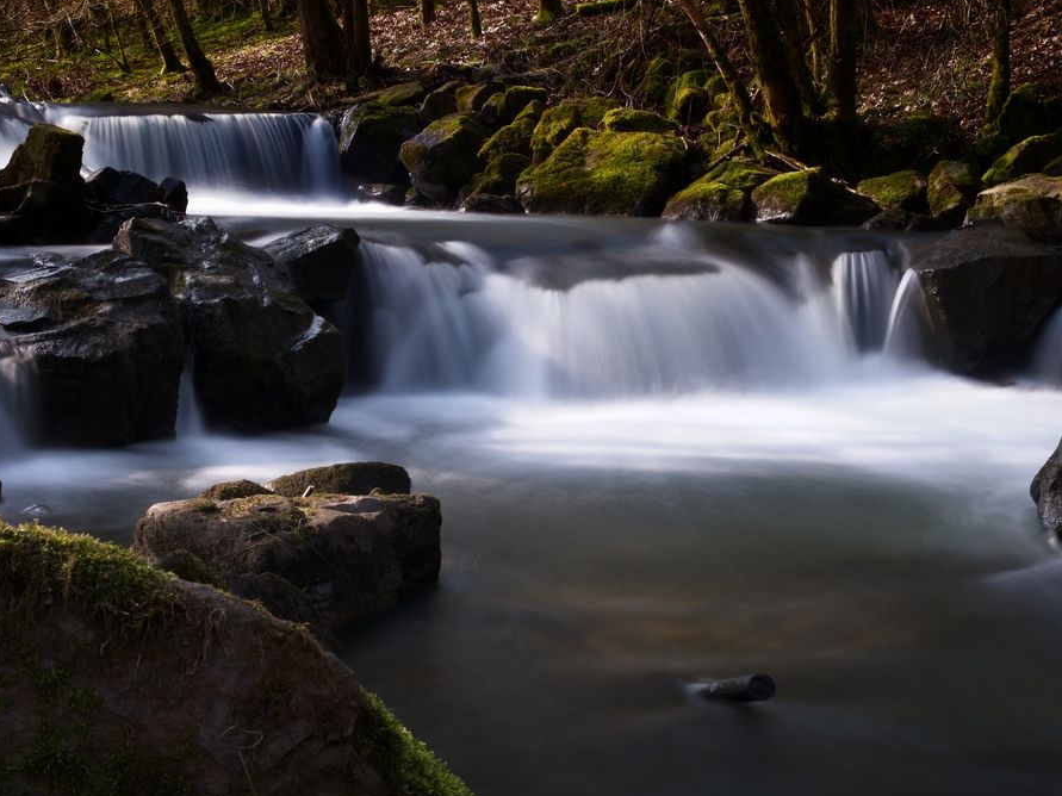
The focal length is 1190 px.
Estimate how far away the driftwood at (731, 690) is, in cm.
424.6
